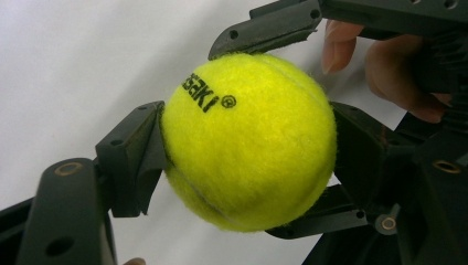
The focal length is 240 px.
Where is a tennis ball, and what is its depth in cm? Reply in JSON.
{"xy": [247, 119], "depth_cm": 5.9}
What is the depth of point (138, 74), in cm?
15.5
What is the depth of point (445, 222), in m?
0.041
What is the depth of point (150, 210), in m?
0.167
